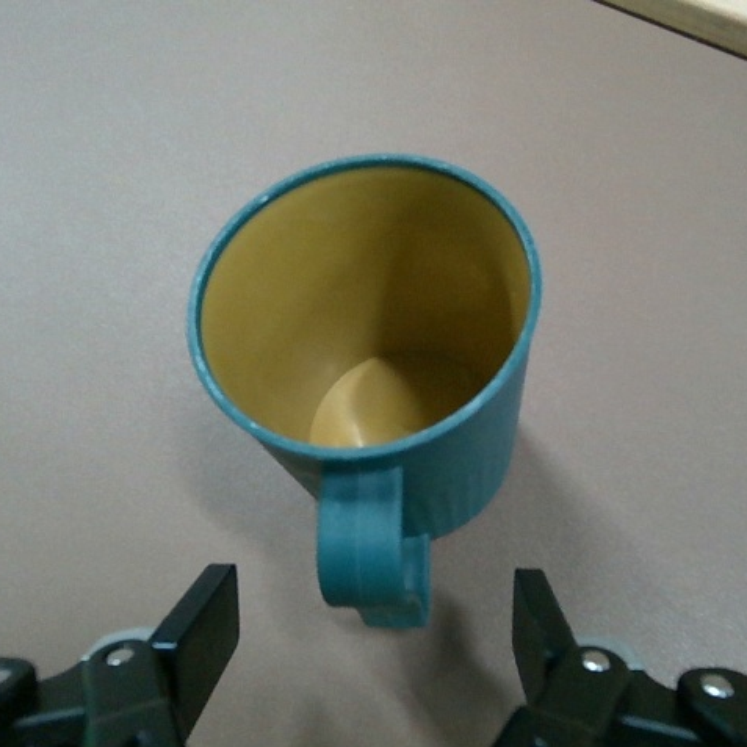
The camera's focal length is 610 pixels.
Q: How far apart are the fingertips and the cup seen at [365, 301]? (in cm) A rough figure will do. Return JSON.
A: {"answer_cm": 10}
